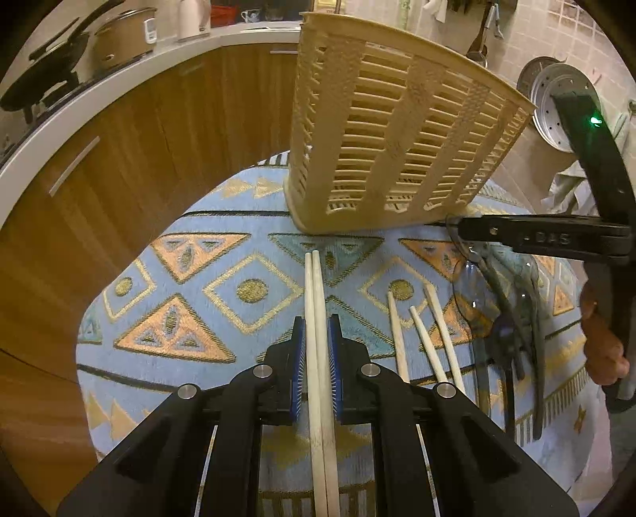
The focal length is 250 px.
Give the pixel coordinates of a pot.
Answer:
(123, 35)

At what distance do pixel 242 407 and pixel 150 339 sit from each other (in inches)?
4.51

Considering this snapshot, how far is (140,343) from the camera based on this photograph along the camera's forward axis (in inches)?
5.04

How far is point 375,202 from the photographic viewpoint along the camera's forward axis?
17.2 centimetres

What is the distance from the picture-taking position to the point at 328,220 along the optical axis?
177mm

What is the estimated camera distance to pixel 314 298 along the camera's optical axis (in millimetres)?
138

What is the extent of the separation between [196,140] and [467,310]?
2.771 ft

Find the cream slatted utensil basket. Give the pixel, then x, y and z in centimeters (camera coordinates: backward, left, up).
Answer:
(390,131), at (-11.8, -4.0, 7.3)

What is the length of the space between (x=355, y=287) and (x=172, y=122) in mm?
645

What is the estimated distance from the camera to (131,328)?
0.132 meters

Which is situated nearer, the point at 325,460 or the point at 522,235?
the point at 325,460

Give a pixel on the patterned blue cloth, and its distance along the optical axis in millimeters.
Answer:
(223, 278), 162 millimeters

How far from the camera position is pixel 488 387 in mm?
142

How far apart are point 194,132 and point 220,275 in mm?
714

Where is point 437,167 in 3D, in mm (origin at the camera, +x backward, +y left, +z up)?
(-151, -85, 68)

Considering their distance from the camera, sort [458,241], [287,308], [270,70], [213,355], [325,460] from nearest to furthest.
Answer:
[325,460] < [213,355] < [287,308] < [458,241] < [270,70]

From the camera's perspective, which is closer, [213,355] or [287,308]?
[213,355]

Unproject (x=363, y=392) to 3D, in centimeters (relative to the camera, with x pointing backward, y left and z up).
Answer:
(-7.2, -1.5, -4.3)

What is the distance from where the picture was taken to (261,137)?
0.990 metres

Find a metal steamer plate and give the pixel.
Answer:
(548, 108)

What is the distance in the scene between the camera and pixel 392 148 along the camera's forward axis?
13.0 centimetres
